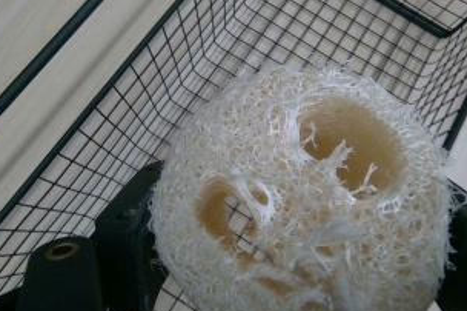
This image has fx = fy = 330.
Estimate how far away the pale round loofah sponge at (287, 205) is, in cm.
5.6
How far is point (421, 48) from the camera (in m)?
0.259
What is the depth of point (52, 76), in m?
0.230
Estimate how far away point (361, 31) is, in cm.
25.8
